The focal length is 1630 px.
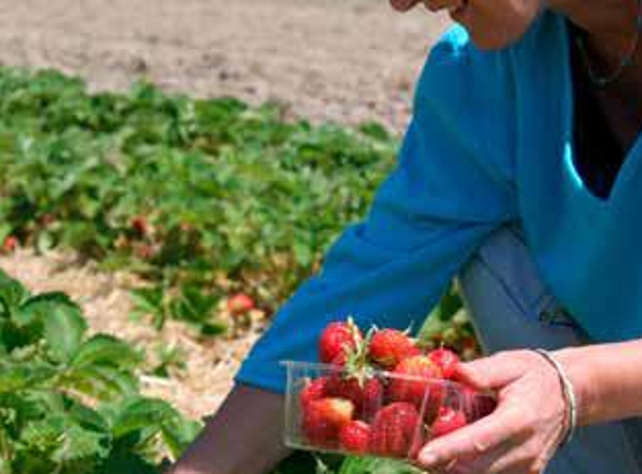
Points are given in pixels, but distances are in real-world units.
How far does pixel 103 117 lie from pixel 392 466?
5.52m

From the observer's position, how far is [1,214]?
21.6 feet

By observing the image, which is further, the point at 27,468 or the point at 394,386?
the point at 27,468

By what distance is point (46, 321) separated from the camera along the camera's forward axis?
3.67 meters

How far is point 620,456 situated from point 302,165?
13.2ft

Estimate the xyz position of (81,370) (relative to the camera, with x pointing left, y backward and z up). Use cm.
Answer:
(54, -363, -30)

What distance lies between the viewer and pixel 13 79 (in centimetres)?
953

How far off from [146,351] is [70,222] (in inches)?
51.2

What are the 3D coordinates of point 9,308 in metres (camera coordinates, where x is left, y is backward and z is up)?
(0.77, -3.97, -0.18)

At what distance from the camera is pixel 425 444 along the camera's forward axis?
2.11 m

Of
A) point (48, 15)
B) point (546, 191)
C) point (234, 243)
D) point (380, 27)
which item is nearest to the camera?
point (546, 191)

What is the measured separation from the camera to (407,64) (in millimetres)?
15238

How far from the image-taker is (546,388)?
7.14 feet

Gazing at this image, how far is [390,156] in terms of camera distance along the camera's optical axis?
7129 millimetres

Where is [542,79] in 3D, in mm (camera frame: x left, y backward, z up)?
(-367, -2746, 262)

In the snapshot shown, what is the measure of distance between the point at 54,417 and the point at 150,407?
232 millimetres

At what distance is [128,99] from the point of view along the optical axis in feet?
28.1

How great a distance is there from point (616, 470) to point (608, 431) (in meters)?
0.08

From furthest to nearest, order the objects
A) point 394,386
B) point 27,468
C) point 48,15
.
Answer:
point 48,15 → point 27,468 → point 394,386

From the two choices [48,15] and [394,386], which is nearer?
[394,386]

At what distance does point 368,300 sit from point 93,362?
953mm

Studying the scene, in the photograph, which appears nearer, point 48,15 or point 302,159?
point 302,159

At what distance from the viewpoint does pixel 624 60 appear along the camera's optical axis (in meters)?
2.69
